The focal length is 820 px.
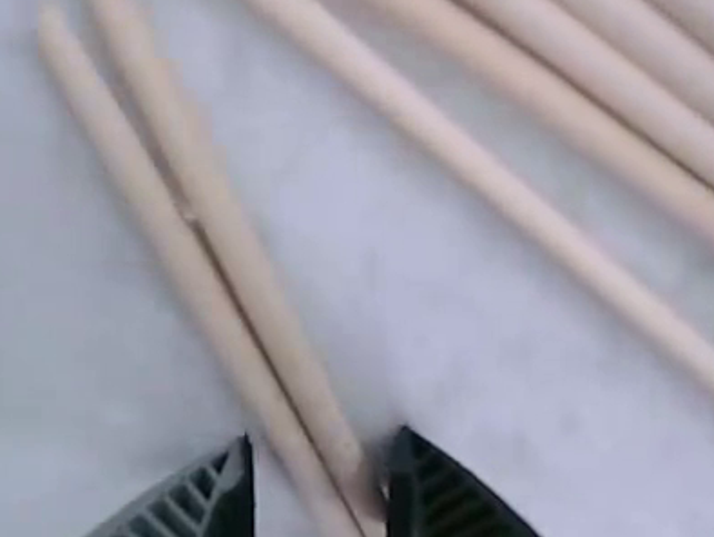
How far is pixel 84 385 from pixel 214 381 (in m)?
0.022

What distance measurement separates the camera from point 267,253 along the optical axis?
5.10 inches

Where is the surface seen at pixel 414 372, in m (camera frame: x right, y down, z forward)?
(0.010, 0.018, 0.139)

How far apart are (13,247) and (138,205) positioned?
0.84 inches

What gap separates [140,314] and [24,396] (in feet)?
0.081

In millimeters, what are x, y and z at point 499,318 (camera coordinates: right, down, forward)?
(23, 8, 137)

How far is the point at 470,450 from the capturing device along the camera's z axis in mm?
145

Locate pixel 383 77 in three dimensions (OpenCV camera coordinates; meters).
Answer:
(0.004, -0.027, 0.119)

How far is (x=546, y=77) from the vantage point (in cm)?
12.3

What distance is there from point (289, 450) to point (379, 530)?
2.5 cm

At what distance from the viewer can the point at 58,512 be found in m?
0.140

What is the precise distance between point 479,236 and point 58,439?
7.8cm

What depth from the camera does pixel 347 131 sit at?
4.88 inches

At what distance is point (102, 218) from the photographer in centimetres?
12.4

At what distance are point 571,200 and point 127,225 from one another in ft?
0.225

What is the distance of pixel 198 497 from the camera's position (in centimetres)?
11.1

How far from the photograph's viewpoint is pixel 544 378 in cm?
14.1

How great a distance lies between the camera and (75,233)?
0.409ft
